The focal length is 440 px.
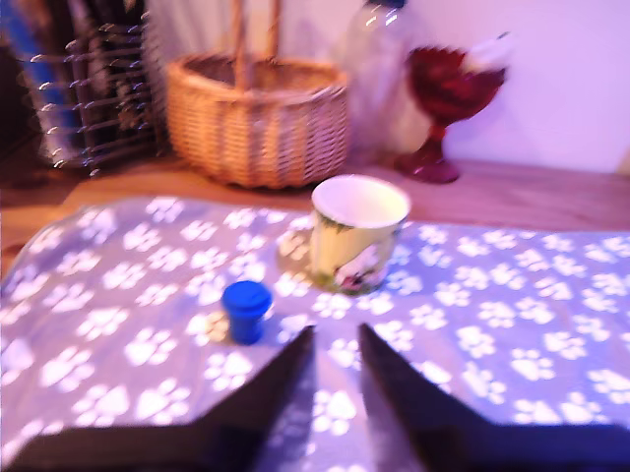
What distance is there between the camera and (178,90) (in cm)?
48.3

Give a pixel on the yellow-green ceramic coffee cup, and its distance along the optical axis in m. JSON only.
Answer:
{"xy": [358, 233], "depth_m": 0.346}

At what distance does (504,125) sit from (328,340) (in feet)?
1.57

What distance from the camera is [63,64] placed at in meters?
0.46

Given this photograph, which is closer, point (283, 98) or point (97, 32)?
point (283, 98)

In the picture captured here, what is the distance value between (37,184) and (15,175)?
3.5 centimetres

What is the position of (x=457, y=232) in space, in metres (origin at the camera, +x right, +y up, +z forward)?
(0.155, 0.008, 0.495)

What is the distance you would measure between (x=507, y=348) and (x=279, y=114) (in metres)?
0.31

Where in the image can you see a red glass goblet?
[445, 109]

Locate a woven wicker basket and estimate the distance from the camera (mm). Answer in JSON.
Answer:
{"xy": [258, 119], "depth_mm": 462}

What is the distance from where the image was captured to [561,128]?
65.8 cm

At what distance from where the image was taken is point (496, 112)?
2.116 ft

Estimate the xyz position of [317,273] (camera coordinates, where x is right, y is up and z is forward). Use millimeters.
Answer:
(-1, -30, 393)

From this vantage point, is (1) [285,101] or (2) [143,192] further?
(2) [143,192]

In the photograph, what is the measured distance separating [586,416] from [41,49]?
0.58 m

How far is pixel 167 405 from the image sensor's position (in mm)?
284

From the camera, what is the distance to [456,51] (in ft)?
1.84

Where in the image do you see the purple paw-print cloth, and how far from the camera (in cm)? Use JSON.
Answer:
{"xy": [491, 324], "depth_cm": 37.8}

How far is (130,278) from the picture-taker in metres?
0.38

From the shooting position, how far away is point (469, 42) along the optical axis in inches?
23.33

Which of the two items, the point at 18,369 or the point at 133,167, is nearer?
the point at 18,369
